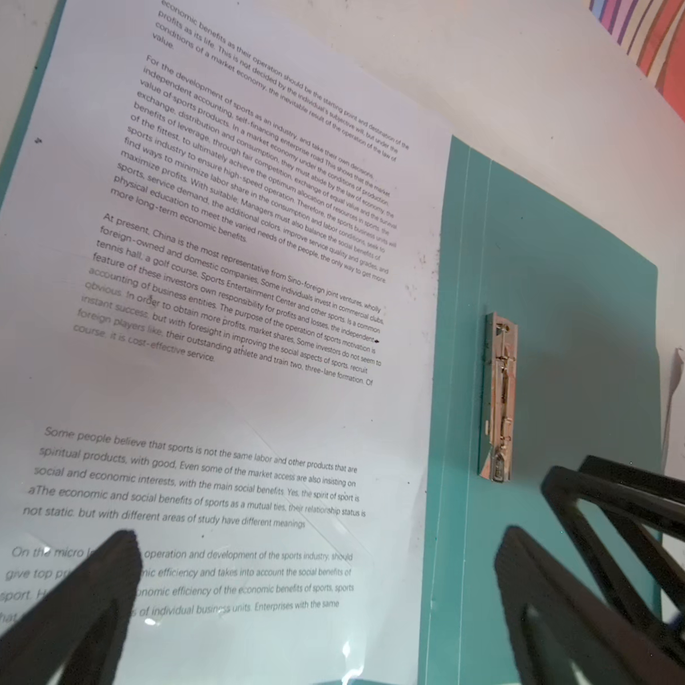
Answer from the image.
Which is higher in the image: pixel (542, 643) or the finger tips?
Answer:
The finger tips
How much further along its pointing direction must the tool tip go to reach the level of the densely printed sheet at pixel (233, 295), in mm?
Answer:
About 105mm
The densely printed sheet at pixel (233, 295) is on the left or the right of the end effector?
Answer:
Left
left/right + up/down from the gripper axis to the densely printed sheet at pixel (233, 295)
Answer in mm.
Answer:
34mm left, 24mm up
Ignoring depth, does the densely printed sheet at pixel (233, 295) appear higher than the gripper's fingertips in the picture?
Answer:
Yes
